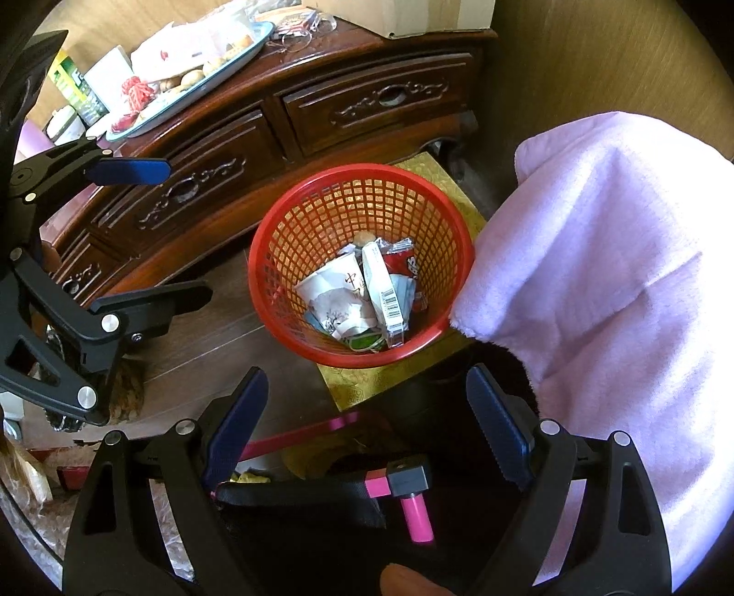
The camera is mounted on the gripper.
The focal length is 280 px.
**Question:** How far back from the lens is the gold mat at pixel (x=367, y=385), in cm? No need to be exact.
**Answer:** That's 38 cm.

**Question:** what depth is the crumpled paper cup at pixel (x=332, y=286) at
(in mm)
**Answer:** Depth: 296 mm.

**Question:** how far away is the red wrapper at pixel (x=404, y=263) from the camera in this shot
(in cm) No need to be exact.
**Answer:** 31 cm from the camera.

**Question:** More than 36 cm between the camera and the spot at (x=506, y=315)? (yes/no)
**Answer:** No.

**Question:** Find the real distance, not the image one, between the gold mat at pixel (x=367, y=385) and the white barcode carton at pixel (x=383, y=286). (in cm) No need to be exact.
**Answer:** It's about 18 cm.

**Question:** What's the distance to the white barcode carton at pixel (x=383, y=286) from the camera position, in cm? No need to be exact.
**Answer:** It's 26 cm away.

